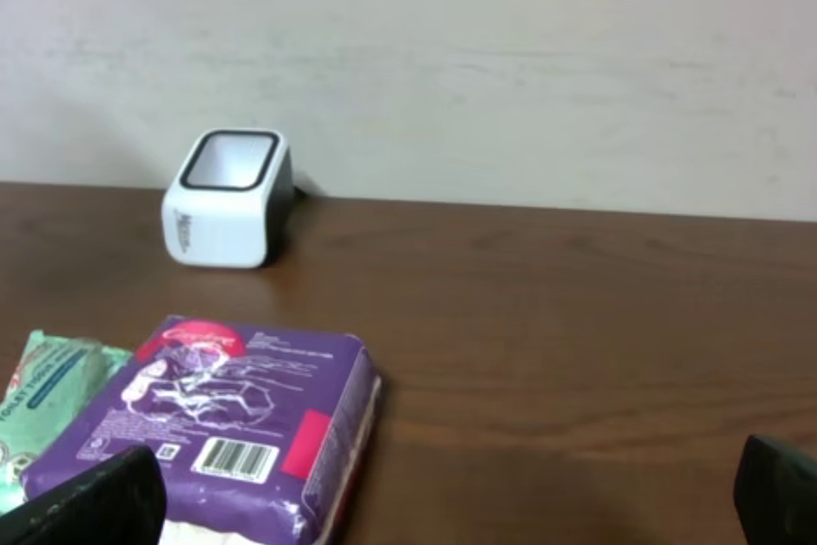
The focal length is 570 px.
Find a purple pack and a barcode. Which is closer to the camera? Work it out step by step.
Purple pack: pixel (244, 400), depth ≈ 26.2 cm
Barcode: pixel (232, 458), depth ≈ 23.4 cm
Comparison: 23.4 < 26.2
Closer: barcode
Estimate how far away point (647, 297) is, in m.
0.445
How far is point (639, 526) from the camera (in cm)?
27.3
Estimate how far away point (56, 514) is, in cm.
7.1
